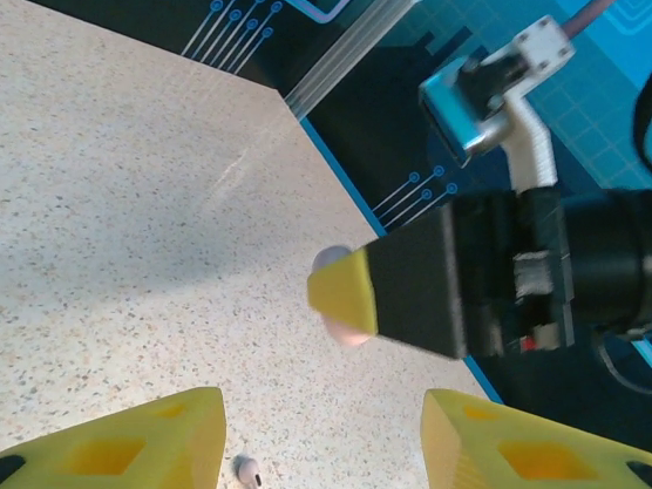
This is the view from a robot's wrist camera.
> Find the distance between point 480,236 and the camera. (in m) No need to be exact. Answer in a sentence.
Point 480,236 has a depth from the camera of 0.18 m.
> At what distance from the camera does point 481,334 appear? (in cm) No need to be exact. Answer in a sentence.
From the viewpoint of this photo, point 481,334 is 17 cm away.
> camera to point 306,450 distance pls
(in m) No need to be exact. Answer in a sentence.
In this image, the depth of point 306,450 is roughly 0.36 m.
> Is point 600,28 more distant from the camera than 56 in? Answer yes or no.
No.
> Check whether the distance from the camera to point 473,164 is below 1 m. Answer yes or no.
Yes.
